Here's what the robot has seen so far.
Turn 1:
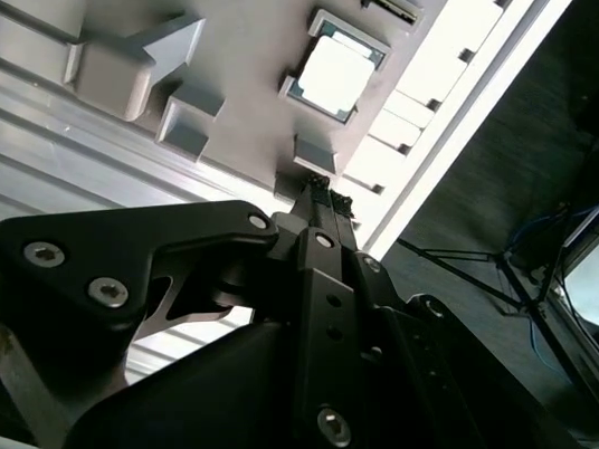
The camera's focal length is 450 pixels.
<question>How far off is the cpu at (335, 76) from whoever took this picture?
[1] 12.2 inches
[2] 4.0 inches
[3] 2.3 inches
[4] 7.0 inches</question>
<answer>1</answer>
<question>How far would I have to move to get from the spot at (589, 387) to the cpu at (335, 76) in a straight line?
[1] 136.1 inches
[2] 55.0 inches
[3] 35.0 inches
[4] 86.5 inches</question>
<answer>3</answer>
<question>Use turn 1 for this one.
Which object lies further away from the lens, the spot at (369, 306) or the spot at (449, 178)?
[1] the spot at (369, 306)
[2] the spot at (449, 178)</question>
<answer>2</answer>
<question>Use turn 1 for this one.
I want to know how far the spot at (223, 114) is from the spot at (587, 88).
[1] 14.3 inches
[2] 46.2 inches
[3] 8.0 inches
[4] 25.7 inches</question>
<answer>2</answer>
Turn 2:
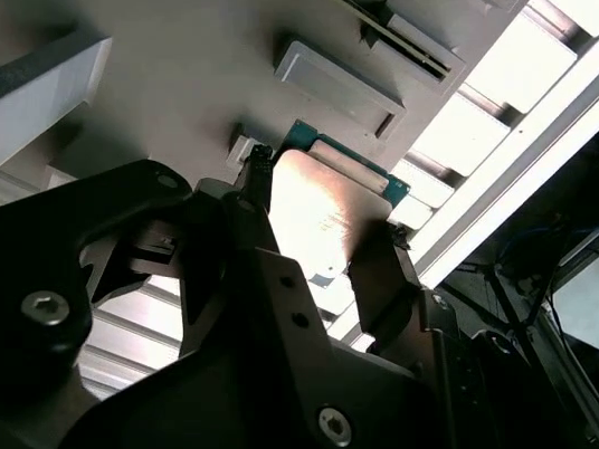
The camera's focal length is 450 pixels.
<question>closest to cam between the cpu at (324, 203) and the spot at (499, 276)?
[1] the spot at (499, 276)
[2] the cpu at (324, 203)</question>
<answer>2</answer>
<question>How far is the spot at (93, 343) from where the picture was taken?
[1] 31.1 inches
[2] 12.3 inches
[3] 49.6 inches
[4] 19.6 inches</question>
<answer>2</answer>
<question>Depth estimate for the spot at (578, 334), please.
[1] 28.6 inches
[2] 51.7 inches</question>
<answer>2</answer>
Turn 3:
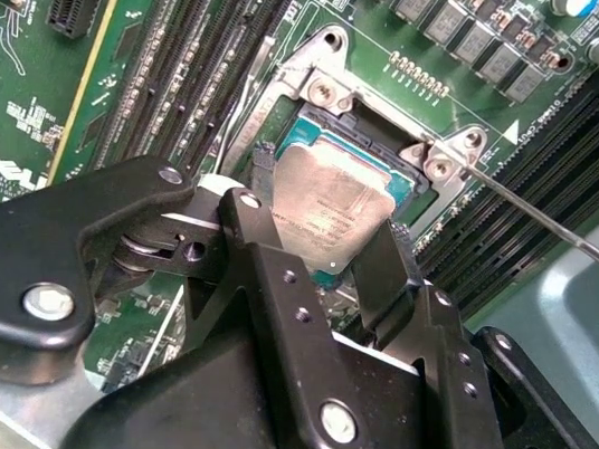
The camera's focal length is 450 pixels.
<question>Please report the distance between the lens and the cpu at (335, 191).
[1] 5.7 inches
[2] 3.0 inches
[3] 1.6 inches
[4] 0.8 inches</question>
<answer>1</answer>
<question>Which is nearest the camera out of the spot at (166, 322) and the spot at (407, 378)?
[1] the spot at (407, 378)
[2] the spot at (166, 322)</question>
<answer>1</answer>
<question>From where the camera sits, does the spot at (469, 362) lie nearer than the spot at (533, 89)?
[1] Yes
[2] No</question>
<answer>1</answer>
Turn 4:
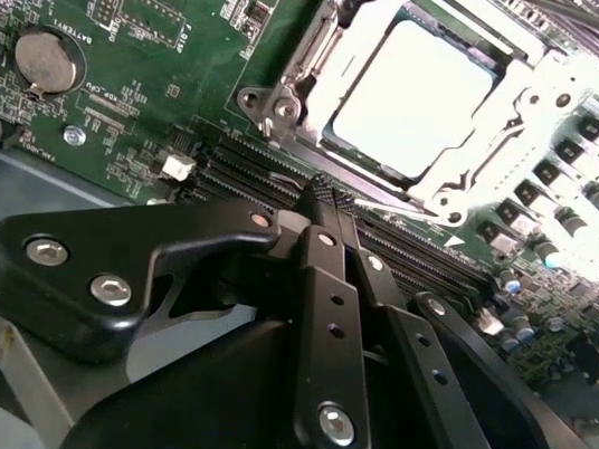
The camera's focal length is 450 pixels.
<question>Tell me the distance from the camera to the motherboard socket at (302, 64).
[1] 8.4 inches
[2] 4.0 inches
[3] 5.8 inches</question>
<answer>3</answer>
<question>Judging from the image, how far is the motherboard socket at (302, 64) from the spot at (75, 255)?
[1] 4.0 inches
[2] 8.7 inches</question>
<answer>1</answer>
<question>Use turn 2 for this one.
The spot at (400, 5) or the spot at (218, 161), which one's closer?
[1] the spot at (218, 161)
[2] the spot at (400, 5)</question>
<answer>2</answer>
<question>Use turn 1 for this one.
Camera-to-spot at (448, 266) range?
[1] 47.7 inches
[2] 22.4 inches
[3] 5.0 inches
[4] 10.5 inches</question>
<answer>1</answer>
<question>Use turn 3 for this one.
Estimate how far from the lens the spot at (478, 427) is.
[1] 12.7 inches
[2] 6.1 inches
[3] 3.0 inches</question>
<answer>3</answer>
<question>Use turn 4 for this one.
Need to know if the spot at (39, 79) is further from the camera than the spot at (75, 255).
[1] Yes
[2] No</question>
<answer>1</answer>
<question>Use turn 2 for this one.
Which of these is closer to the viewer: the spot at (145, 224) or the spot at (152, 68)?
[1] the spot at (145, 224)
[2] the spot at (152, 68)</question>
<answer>1</answer>
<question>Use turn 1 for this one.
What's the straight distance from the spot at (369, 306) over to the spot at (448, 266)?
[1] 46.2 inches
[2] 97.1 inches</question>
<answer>1</answer>
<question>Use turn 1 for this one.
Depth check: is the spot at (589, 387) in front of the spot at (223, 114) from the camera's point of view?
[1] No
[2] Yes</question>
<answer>1</answer>
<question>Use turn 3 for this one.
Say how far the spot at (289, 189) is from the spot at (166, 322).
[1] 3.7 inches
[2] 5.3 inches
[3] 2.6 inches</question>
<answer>1</answer>
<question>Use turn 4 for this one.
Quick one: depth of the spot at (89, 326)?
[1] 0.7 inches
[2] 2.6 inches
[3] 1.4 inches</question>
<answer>2</answer>
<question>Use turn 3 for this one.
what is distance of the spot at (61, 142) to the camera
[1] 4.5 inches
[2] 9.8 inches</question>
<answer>1</answer>
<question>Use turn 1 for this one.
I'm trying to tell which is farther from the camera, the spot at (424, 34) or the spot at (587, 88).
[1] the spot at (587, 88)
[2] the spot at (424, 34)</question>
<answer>1</answer>
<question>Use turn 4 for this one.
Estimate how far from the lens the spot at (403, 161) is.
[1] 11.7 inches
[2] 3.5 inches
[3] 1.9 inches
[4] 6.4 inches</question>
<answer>4</answer>
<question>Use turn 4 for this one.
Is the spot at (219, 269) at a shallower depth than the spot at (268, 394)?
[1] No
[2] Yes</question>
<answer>1</answer>
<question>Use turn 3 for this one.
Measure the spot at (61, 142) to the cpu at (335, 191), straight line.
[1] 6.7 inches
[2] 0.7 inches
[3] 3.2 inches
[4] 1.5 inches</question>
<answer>3</answer>
